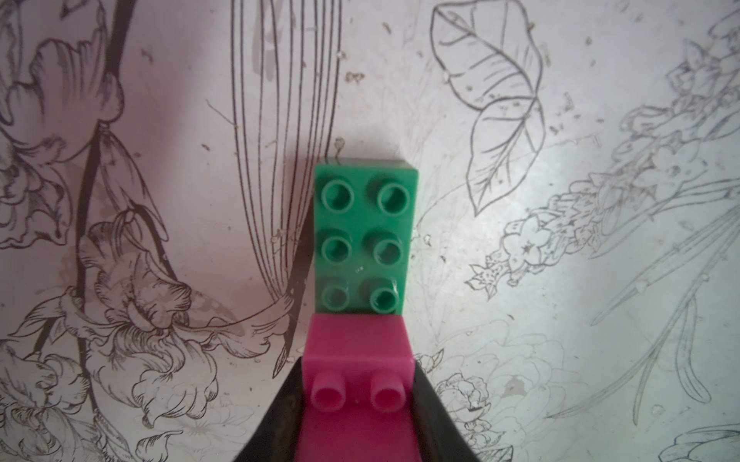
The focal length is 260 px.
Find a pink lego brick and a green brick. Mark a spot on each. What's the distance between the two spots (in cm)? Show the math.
Pink lego brick: at (358, 357), depth ~ 7.3 cm
Green brick: at (363, 191), depth ~ 7.8 cm
Offset across the image ~ 4.4 cm
Depth offset = 7.8 - 7.3 = 0.5 cm
Total distance = sqrt(offset across the image**2 + depth offset**2) = sqrt(4.4**2 + 0.5**2) = 4.4 cm
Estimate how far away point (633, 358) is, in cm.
12.2
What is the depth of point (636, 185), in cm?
9.6
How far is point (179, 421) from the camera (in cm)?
14.1
